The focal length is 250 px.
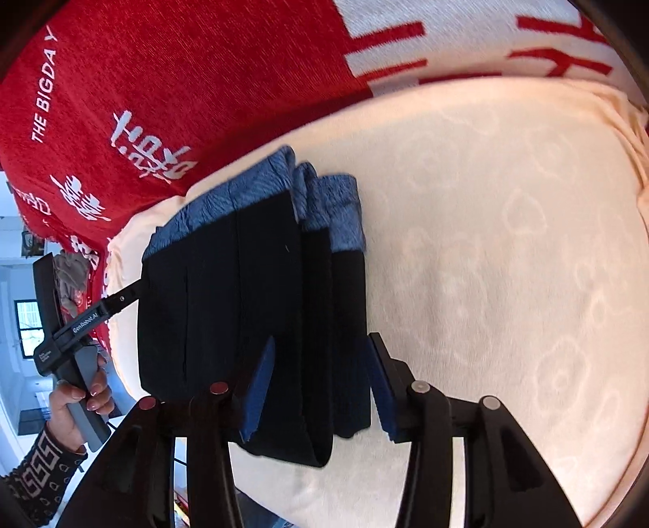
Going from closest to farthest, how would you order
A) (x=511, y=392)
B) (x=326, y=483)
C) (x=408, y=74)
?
(x=511, y=392) → (x=408, y=74) → (x=326, y=483)

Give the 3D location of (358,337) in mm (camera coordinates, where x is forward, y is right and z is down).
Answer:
(138, 23, 34)

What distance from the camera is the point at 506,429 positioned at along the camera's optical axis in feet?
0.158

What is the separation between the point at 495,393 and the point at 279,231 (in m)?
0.163

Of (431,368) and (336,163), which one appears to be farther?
(336,163)

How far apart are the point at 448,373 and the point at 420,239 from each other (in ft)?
0.281

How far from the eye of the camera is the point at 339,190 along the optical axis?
0.487ft

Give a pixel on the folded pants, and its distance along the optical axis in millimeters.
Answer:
(252, 293), 139 millimeters

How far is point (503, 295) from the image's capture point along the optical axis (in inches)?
4.55

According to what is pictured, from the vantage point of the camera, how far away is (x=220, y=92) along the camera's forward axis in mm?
145

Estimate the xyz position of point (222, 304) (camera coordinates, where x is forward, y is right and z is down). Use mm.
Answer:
(151, -61, 18)

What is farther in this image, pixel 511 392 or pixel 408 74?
pixel 408 74

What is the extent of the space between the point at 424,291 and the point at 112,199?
53.2 centimetres

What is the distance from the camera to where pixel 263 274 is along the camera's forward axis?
0.137 m

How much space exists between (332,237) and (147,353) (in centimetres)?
23.2

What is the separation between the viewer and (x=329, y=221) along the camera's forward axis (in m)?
0.140

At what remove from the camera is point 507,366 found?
0.109m

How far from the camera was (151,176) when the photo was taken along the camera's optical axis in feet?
1.004
